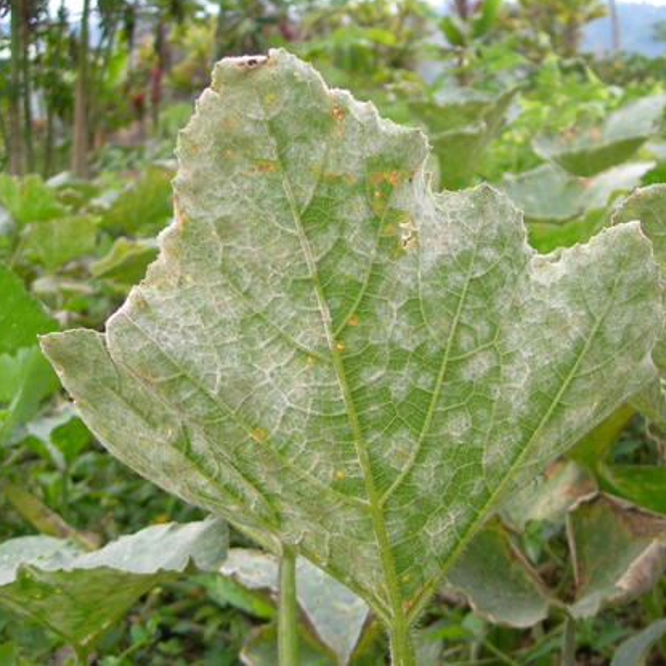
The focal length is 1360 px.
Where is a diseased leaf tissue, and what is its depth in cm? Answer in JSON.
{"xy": [355, 336], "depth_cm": 43.8}
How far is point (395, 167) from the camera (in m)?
0.426
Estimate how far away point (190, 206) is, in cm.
42.4
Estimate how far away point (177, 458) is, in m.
0.454
